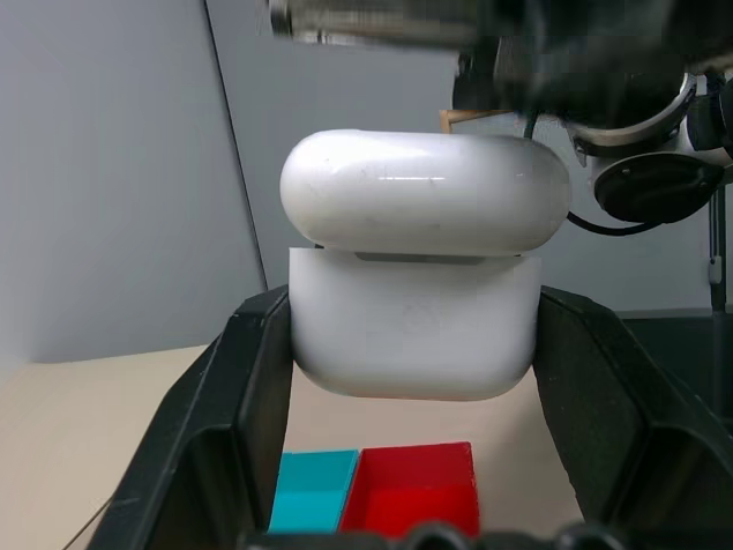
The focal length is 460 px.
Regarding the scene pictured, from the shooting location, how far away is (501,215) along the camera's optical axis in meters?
0.072

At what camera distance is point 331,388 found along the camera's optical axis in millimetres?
91

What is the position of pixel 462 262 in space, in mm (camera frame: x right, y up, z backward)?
(18, 2, -84)

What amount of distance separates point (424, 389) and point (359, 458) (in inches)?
9.29

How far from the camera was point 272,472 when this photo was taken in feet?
0.243

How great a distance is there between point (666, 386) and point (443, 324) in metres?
0.036

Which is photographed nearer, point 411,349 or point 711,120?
point 411,349

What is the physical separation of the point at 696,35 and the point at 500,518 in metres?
0.266

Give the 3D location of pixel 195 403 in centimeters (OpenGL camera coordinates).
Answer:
(-2.4, -1.8, -6.3)

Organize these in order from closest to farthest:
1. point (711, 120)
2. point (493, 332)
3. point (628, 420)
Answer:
point (628, 420)
point (493, 332)
point (711, 120)

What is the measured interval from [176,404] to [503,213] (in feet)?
0.187

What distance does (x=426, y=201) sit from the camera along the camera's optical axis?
7.2 centimetres

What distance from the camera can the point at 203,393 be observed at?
0.210 ft

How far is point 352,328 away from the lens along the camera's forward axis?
8.6cm

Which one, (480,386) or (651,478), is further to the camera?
(480,386)

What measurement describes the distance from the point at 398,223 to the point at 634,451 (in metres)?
0.047

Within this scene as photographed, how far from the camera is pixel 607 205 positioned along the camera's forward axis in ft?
0.976

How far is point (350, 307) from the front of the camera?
0.283ft

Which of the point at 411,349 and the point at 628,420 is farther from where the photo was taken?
the point at 411,349

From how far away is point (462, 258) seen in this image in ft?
0.274

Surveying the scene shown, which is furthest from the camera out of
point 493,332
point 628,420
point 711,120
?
point 711,120

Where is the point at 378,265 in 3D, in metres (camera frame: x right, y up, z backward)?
(0.002, 0.002, -0.085)
